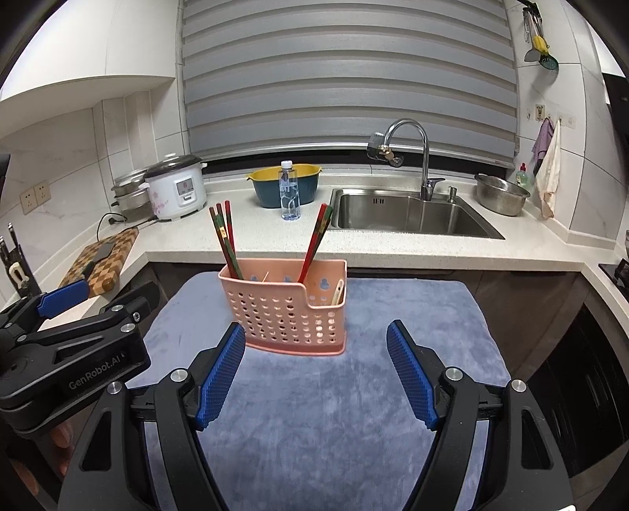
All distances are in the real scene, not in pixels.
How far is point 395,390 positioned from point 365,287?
0.254 meters

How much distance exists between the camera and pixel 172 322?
17.62 inches

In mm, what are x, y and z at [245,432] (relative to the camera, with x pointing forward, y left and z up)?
(262, 96, -228)

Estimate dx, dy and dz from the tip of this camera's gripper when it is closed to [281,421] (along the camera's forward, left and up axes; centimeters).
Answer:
(14.9, 4.8, -17.7)

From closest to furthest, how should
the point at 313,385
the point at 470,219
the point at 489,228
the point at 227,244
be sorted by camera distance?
the point at 313,385 → the point at 227,244 → the point at 489,228 → the point at 470,219

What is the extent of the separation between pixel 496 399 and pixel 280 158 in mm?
1183

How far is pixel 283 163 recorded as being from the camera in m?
0.650

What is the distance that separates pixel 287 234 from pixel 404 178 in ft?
2.115

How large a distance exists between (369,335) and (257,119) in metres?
1.017

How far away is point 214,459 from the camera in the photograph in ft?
0.727

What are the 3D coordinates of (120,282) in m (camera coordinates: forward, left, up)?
(0.524, 0.555, -0.053)

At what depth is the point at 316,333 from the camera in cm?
35.8

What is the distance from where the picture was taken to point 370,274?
1.902 ft

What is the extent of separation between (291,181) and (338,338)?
19.26 inches

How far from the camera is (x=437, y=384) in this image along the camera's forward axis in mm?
75

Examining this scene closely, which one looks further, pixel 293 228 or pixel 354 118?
pixel 354 118

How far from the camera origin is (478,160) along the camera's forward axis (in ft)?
2.964

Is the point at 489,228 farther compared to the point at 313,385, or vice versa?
the point at 489,228

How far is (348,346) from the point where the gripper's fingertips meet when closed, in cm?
28.3

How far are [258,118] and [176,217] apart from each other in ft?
1.867

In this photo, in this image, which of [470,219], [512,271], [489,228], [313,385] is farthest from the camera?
[470,219]

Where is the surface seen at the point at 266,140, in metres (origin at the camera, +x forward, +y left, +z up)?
(1.001, 0.228, 0.570)

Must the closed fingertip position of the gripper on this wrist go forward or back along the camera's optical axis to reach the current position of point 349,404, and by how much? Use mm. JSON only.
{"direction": "forward", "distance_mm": 166}

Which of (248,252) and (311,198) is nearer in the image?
(248,252)

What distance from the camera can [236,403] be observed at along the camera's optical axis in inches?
11.94

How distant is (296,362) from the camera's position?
1.206ft

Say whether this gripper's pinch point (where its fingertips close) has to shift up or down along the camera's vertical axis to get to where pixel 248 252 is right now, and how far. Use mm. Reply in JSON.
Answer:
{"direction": "up", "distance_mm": 66}
